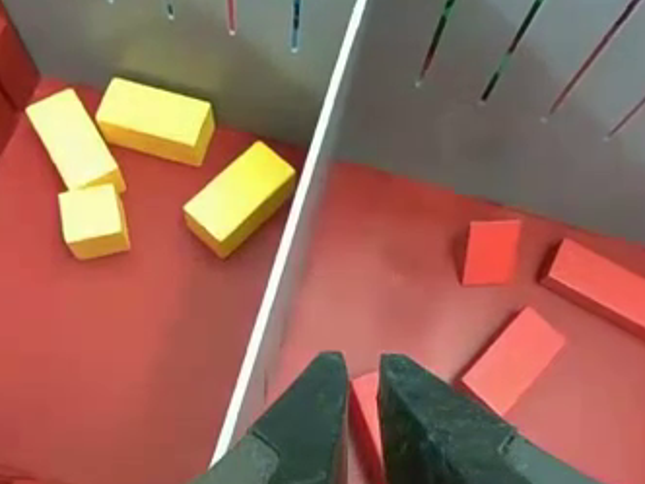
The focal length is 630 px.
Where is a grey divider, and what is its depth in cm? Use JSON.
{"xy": [90, 14], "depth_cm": 33.3}
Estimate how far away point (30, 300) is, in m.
0.356
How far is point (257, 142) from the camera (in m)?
0.371
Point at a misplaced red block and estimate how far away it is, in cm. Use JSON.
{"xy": [490, 251], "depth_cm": 36.8}
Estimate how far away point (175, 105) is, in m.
0.370
